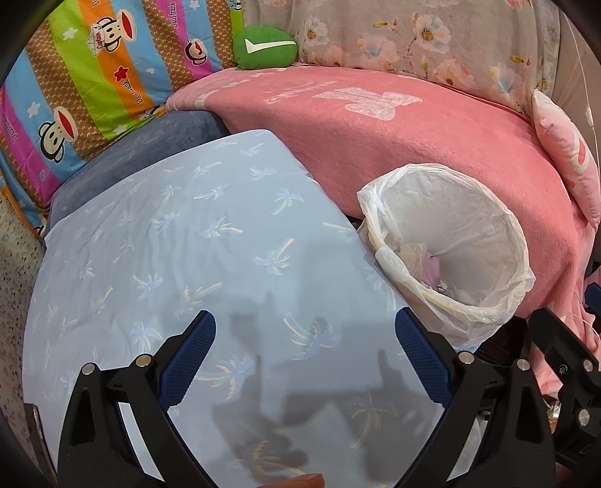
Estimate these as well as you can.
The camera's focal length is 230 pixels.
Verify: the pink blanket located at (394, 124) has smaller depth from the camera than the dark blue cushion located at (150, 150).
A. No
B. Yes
B

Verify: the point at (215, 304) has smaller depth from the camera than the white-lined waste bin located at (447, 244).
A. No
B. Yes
B

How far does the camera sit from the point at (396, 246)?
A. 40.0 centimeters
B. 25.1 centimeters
A

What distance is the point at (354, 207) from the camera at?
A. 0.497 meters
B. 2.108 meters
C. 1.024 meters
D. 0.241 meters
A

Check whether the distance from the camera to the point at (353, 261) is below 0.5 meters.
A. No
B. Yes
B

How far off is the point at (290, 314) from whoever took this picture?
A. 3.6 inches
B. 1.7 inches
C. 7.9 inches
C

